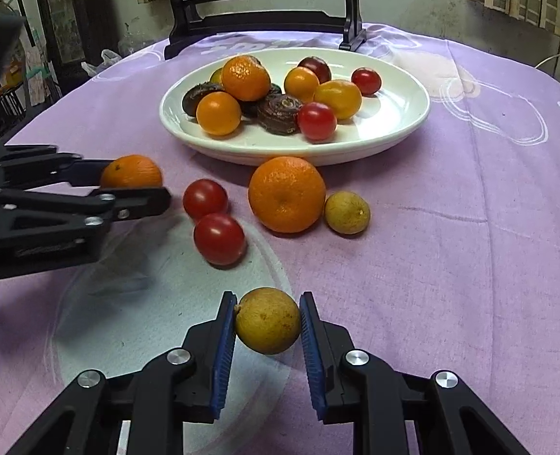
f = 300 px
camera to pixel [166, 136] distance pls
About 273 millimeters.
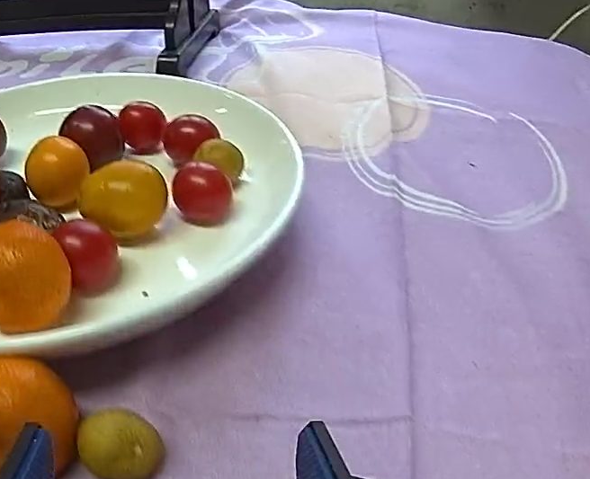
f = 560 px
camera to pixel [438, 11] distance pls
About 1006 millimeters.
